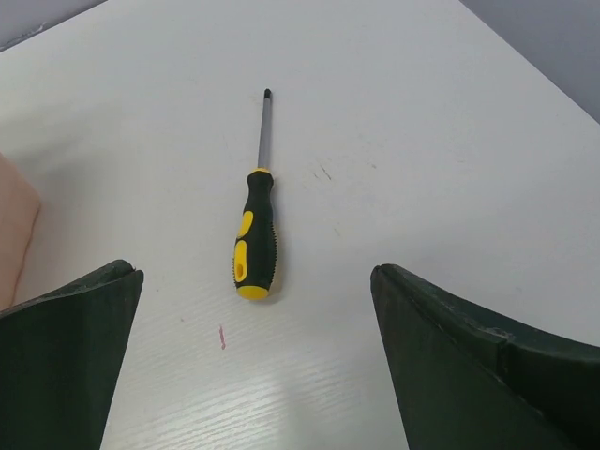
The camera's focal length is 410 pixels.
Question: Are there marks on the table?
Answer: Yes, a few small ones

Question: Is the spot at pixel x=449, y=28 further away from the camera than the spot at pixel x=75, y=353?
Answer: Yes

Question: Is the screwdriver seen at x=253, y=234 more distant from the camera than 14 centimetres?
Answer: Yes

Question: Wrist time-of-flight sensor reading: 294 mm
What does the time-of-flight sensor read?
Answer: 294 mm

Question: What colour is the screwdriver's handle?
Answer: Black and yellow

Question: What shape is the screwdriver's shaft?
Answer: It is long, thin and straight.

